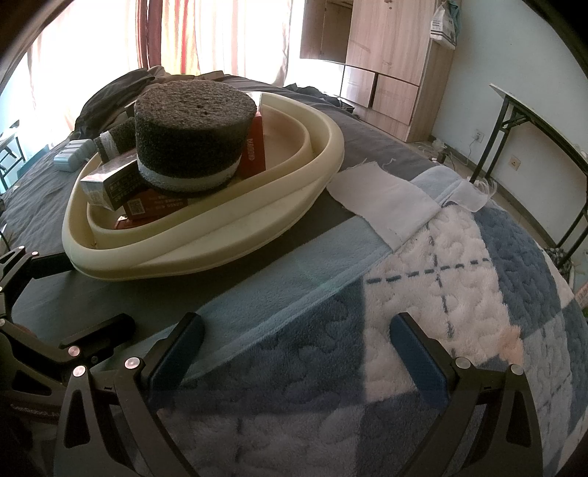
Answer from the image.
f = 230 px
is the spot at (247, 58) further away than 720 millimetres from cam
True or false?
true
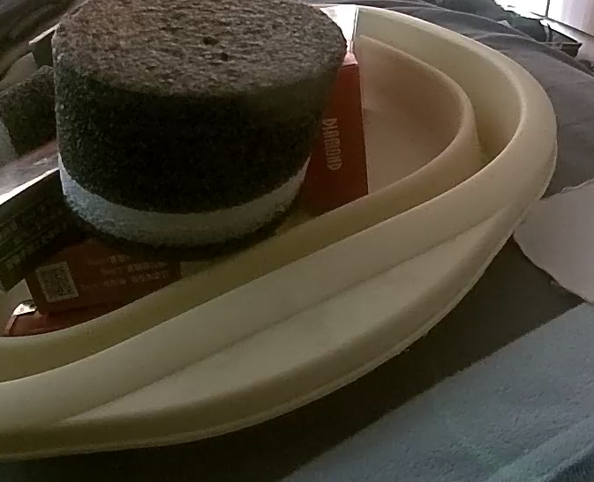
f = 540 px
is the spot at (336, 249) further away than 68 millimetres from cam
True or false?
true
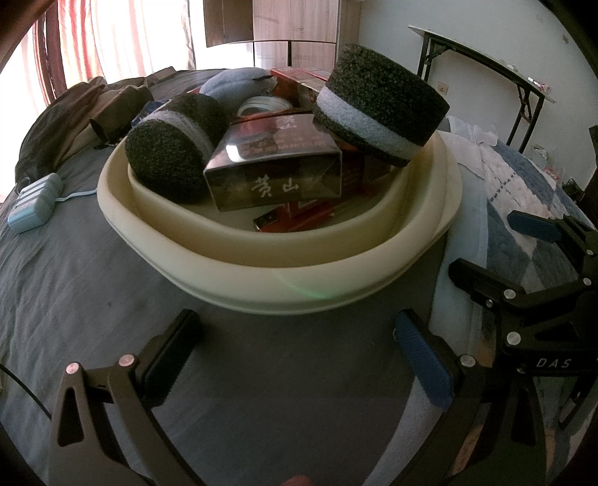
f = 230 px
is the spot at (330, 116) further away than 130 millimetres from cam
True or false?
false
